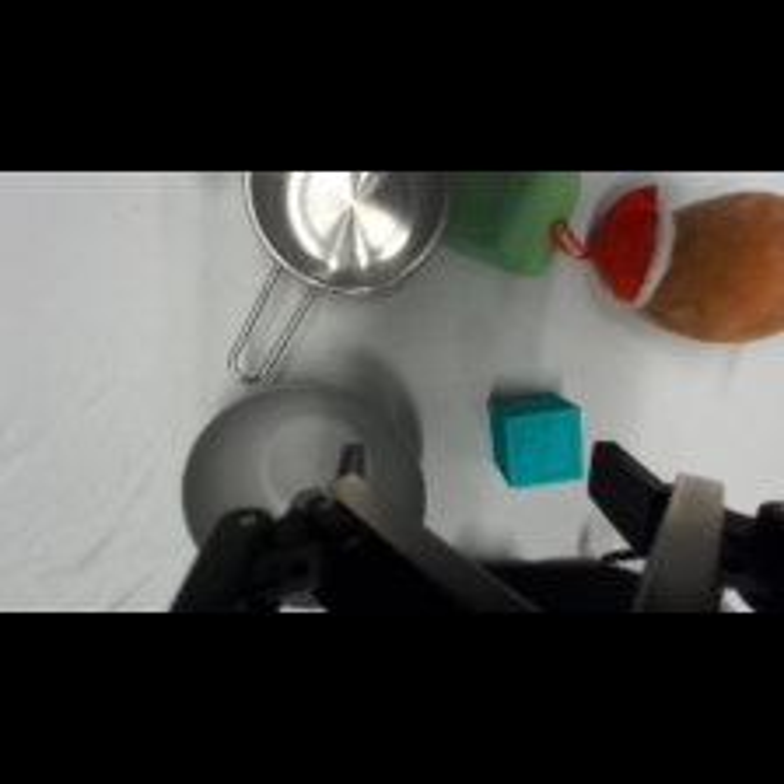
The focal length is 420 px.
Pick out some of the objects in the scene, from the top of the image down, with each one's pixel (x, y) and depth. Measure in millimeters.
green block: [498, 218], 314 mm
stainless steel pan: [344, 232], 318 mm
brown plush toy: [712, 271], 262 mm
teal cube: [537, 439], 315 mm
gray bowl: [274, 446], 353 mm

